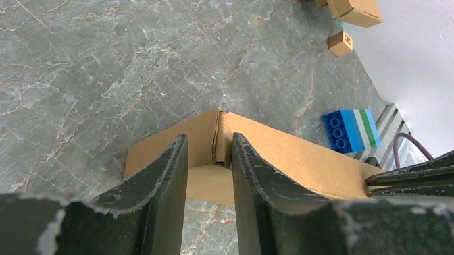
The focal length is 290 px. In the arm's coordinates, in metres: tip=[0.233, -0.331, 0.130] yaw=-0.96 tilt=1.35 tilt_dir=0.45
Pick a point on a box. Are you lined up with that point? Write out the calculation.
Box: pixel (324, 171)
Going straight down, the gripper lands at: (208, 141)
Offset right in the image ≈ 0.085 m
Offset up in the image ≈ -0.008 m
Image right, in the arm's axes = (cos(yaw), sin(yaw)) = (cos(-0.96), sin(-0.96)) = (0.574, -0.819)
Image up, in the arm's axes = (-sin(yaw), cos(yaw)) = (0.819, 0.574)
Move = offset right · image right + offset up · image up = 0.085 · (0.574, -0.819) + (-0.008) · (0.819, 0.574) = (0.042, -0.074) m
Goal = tip + move = (0.233, -0.331) + (0.042, -0.074) = (0.275, -0.405) m
Length of the move = √(0.042² + (-0.074)²) = 0.085 m
Lined up (within 0.02 m)? 0.085 ≥ 0.02, so no
